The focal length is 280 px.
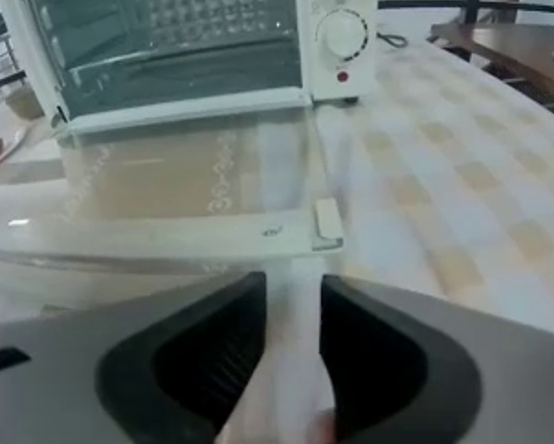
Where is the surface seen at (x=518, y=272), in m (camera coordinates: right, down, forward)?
(0.150, 0.042, 0.145)

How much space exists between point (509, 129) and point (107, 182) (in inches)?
17.02

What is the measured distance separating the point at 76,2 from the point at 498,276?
0.509m

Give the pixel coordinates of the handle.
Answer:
[142, 228]

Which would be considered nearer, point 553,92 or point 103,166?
point 103,166

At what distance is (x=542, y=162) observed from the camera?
0.193 meters

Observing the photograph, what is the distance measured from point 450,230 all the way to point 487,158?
0.102 m

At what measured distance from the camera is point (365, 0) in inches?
7.51

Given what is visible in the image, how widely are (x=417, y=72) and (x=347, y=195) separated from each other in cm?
29.1

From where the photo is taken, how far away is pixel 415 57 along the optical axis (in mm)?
390

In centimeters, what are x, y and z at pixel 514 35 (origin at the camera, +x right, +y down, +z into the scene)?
(69.4, -48.9, 50.6)

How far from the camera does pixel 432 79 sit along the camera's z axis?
32.7cm

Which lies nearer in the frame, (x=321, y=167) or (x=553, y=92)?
(x=321, y=167)

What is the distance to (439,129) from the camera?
249 millimetres

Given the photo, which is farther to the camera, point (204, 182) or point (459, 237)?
point (204, 182)

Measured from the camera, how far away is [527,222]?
163mm

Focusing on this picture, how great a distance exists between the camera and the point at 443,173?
0.210m

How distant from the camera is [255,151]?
0.866ft
